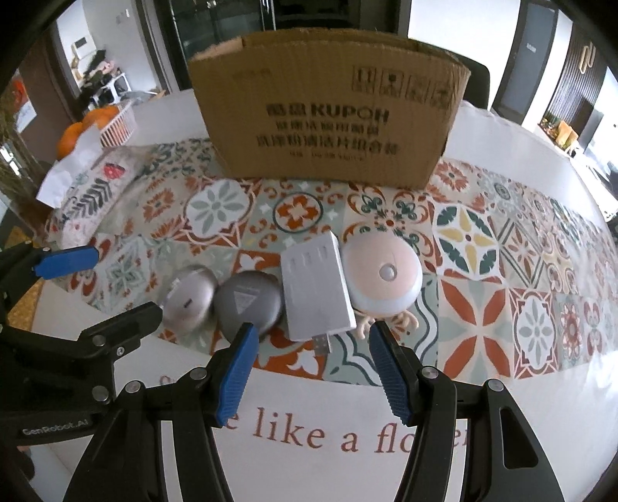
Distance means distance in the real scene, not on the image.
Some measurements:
The straight-line distance between the spot at pixel x=156, y=289 and the spot at pixel x=154, y=91 is 180.0 centimetres.
Of the spot at pixel x=156, y=289 and the spot at pixel x=245, y=89, the one sitting further away is the spot at pixel x=156, y=289.
Weighing the spot at pixel x=265, y=250 against the spot at pixel x=154, y=91 for camera distance, the nearer is the spot at pixel x=265, y=250.
In the real scene, the spot at pixel x=245, y=89 and the spot at pixel x=504, y=319 are separated by 31.2 centimetres, point to point.
Relative to the camera, the spot at pixel x=468, y=148 sits at a depth of 29.0 centimetres.
